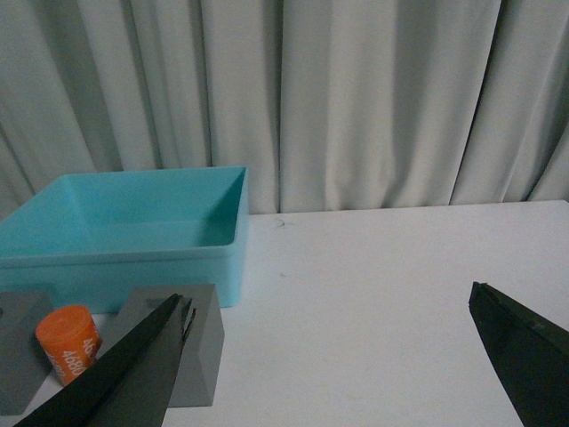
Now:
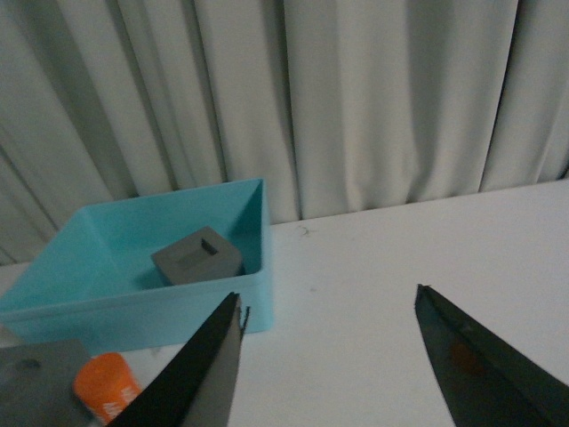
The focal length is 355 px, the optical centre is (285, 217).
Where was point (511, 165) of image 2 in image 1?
[480, 181]
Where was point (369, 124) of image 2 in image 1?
[352, 127]
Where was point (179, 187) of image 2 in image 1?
[163, 167]
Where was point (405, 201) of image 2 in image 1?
[380, 206]
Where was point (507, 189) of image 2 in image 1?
[475, 205]
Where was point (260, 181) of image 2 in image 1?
[243, 168]
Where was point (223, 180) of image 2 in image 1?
[208, 165]
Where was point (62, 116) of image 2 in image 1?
[56, 81]
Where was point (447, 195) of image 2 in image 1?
[420, 204]
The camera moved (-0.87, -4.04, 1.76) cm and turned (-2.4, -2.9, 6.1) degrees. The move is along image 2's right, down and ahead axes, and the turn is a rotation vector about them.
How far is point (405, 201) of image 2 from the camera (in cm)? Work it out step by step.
Match in image 1: (380, 206)
Lens distortion: small
With the camera's turn undone = (380, 206) rotated by (2.4, 2.9, -6.1) degrees = (397, 180)
Disparity in y = 180 - 201 = -21 px
Pixels from centre = 180 - 217 = -37 px
Depth = (focal length · move down - pixels from centre · move ahead) / disparity = (355 · (-4.04) - (-37) · 1.76) / (-21) = (-1434.2 - (-65.12)) / (-21) = -1369.08 / (-21) = 65.2 cm
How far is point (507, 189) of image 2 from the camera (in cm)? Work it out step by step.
Match in image 1: (475, 205)
Lens distortion: small
With the camera's turn undone = (475, 205) rotated by (2.4, 2.9, -6.1) degrees = (496, 168)
Disparity in y = 168 - 189 = -21 px
Pixels from centre = 168 - 217 = -49 px
Depth = (focal length · move down - pixels from centre · move ahead) / disparity = (355 · (-4.04) - (-49) · 1.76) / (-21) = (-1434.2 - (-86.24)) / (-21) = -1347.96 / (-21) = 64.2 cm
